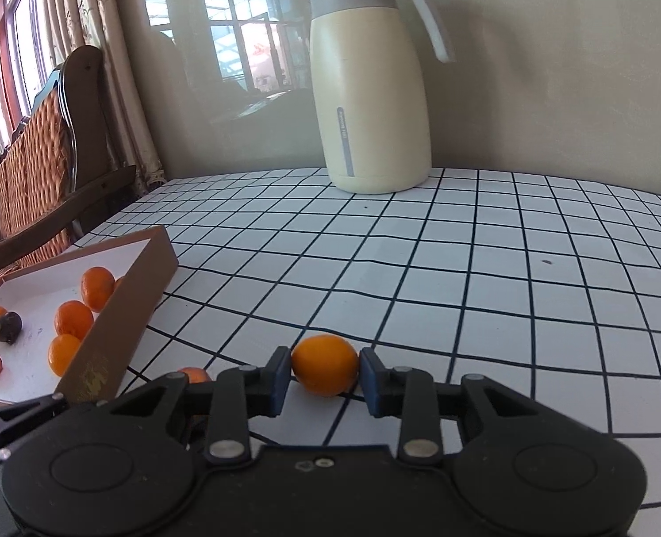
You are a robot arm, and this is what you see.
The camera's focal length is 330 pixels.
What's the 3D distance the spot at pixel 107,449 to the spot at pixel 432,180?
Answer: about 404 millimeters
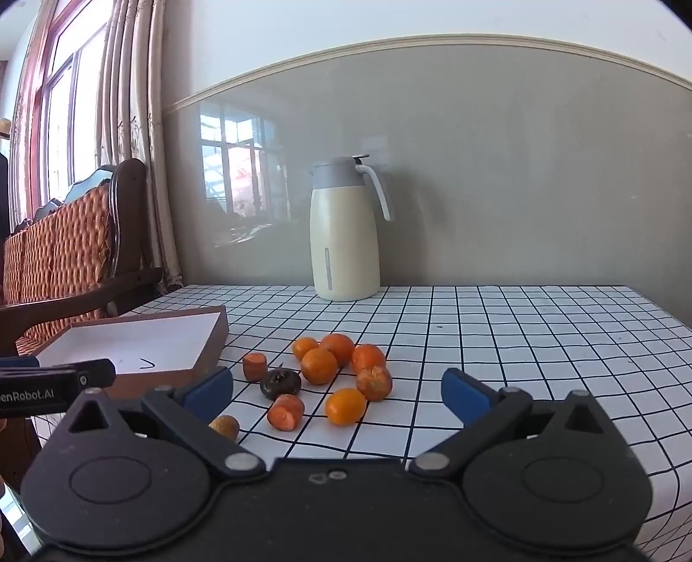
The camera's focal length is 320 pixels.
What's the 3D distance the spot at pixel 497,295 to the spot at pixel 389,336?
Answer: about 259 millimeters
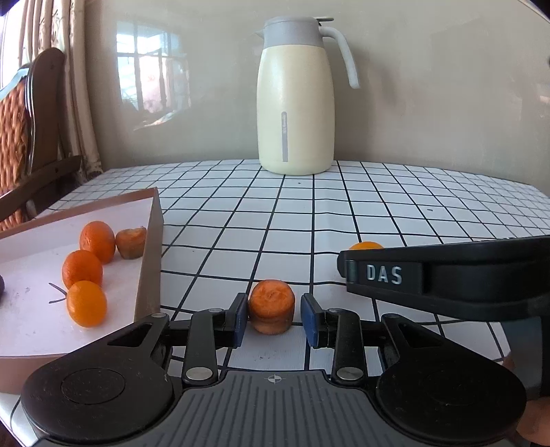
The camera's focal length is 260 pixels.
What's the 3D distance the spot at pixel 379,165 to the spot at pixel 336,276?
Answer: about 342 millimeters
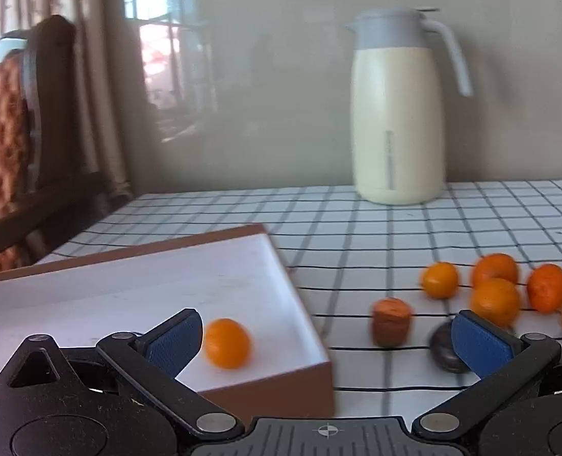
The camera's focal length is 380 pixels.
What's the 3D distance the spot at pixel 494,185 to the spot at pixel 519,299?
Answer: about 362 millimeters
